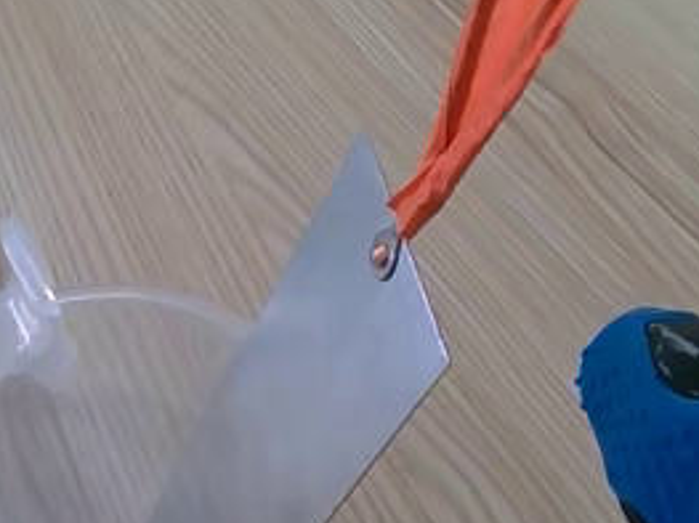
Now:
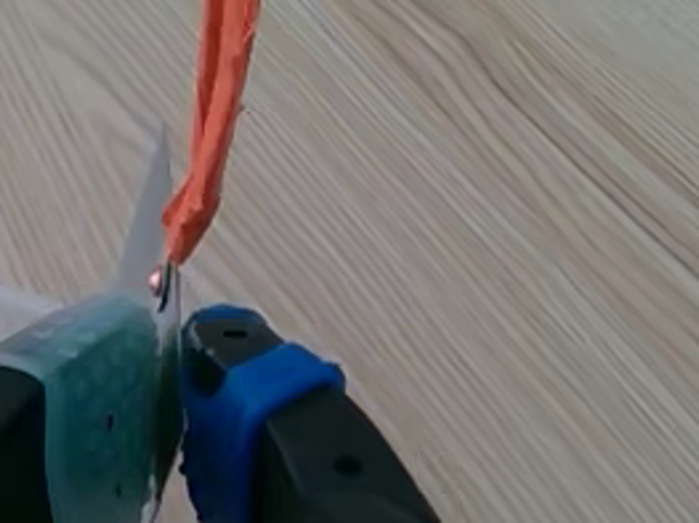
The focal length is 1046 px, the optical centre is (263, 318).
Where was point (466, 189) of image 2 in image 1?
[569, 234]
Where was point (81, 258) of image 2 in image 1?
[205, 282]
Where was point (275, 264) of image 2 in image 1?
hidden
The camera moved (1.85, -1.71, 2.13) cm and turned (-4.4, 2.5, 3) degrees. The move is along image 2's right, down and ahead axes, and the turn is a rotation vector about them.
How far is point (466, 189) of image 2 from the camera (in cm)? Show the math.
Same point in image 1: (569, 234)
Lens distortion: small
Corrected for the turn = (569, 234) rotated by (4.4, -2.5, -3) degrees = (516, 139)
Shift in x = 516 − 466 = 50 px
Pixels from centre = 516 − 263 = 253 px
Depth = (focal length × move right − pixels from centre × move ahead) / shift = (1046 × 1.85 − 253 × 2.13) / 50 = (1935.1 − 538.89) / 50 = 1396.21 / 50 = 27.9 cm
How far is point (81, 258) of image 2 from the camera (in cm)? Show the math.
Same point in image 1: (205, 282)
Lens distortion: small
Corrected for the turn = (205, 282) rotated by (4.4, -2.5, -3) degrees = (155, 205)
Shift in x = 155 − 81 = 74 px
Pixels from centre = 155 − 263 = -108 px
Depth = (focal length × move right − pixels from centre × move ahead) / shift = (1046 × 1.85 − (-108) × 2.13) / 74 = (1935.1 − (-230.04)) / 74 = 2165.14 / 74 = 29.3 cm
